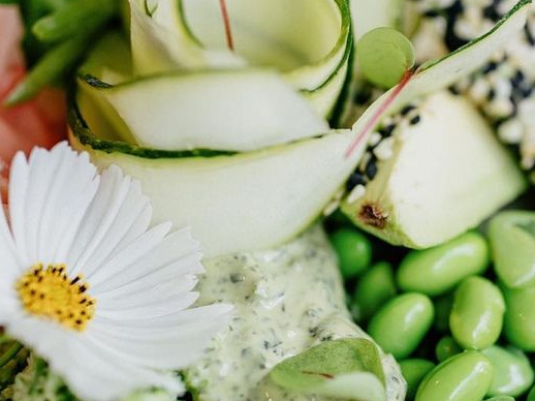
How much distance separates the camera from the green leaf garnish @ (337, 371) in cm?
Answer: 27.1
